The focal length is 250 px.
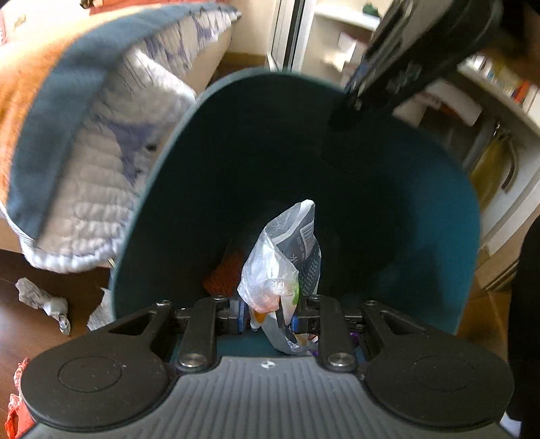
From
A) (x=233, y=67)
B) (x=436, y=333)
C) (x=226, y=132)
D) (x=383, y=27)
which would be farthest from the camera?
(x=233, y=67)

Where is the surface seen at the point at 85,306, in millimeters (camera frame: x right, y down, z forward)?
(-340, 152, 365)

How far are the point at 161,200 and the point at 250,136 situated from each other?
0.090 metres

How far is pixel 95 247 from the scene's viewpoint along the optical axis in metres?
0.145

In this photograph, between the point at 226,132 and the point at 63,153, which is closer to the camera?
the point at 63,153

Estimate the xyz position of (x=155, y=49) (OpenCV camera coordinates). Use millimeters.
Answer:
(-108, -169, 183)

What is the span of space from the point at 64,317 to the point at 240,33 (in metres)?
1.462

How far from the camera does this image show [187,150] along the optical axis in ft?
0.484

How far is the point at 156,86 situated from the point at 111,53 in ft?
0.156

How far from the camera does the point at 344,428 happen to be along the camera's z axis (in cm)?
3.7

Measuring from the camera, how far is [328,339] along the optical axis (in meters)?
0.069

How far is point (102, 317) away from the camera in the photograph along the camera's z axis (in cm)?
35.6

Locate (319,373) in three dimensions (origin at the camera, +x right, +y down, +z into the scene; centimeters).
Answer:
(1.3, 3.8, 5.5)

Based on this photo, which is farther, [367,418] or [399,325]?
[399,325]

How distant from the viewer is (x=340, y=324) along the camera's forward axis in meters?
0.078

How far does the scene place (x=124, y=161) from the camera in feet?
0.552

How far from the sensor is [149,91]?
0.519ft

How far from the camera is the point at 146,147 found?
19.2cm

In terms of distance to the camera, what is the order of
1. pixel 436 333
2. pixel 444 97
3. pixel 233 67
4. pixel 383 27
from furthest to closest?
pixel 233 67, pixel 444 97, pixel 383 27, pixel 436 333

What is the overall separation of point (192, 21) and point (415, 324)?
43.8cm

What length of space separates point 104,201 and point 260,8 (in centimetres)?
140.2

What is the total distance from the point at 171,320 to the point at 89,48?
0.594 feet

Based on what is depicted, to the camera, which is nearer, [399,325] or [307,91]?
[399,325]
